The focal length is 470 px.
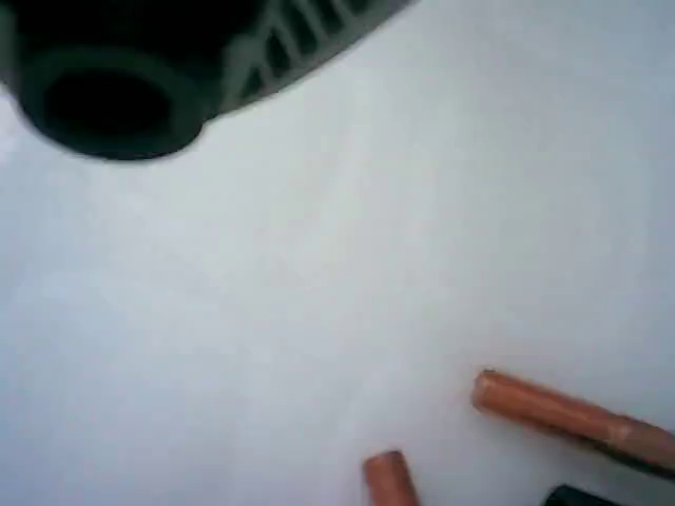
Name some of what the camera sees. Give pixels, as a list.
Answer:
- black gripped sleeve [107,100]

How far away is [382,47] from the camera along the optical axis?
0.677 feet

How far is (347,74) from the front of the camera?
0.21 m

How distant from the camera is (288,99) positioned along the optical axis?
0.693ft
